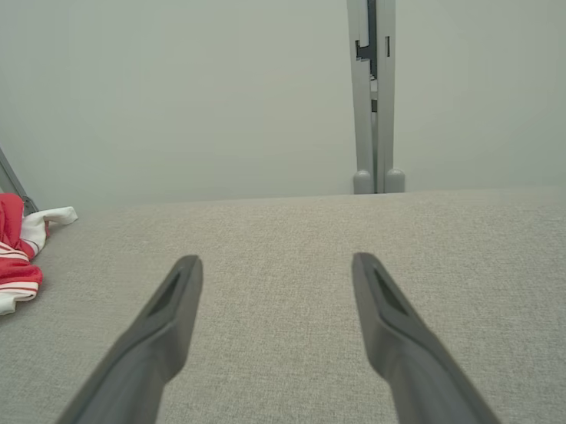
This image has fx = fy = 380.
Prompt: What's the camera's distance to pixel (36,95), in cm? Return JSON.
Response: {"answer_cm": 91.2}

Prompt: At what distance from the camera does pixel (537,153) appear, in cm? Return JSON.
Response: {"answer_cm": 76.4}

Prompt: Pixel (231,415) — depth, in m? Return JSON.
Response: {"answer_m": 0.251}

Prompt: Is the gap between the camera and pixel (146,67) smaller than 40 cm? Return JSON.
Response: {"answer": false}

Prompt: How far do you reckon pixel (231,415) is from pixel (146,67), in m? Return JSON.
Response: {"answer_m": 0.787}

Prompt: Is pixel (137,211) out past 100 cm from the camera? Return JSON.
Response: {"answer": false}

